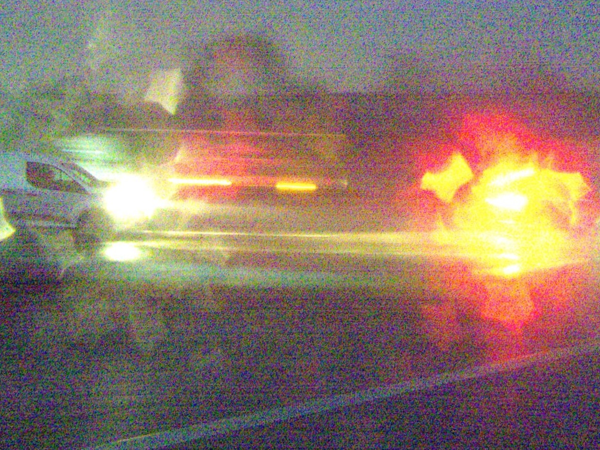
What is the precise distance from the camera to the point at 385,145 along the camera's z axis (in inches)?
2477

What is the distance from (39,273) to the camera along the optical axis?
6964mm

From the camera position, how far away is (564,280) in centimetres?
839

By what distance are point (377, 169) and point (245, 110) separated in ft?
81.1

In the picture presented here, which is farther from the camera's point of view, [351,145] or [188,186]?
[351,145]

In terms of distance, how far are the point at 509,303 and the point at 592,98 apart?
64187 mm

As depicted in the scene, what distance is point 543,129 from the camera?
206 feet

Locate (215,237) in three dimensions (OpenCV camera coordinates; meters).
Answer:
(-1.86, 0.25, 12.62)

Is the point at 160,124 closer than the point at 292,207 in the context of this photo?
No

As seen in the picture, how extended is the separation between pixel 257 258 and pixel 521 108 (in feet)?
197

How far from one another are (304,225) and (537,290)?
32.0 feet

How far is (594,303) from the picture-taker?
694 cm

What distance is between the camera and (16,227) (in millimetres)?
12061

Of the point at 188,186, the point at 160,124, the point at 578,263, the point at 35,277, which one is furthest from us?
the point at 160,124

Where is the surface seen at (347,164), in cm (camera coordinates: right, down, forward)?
(296, -367, 3650)

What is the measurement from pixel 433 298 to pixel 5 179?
948 centimetres

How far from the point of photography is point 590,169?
56988mm

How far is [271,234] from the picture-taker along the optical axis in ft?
45.0

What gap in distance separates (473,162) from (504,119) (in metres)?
8.45

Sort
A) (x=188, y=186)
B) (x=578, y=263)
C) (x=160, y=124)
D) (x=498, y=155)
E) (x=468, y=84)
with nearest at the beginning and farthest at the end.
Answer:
(x=578, y=263), (x=188, y=186), (x=160, y=124), (x=498, y=155), (x=468, y=84)

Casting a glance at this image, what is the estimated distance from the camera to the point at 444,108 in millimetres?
64289

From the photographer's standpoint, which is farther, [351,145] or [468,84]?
[468,84]

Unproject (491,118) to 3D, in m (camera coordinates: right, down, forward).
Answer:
(20.91, -11.25, 63.37)
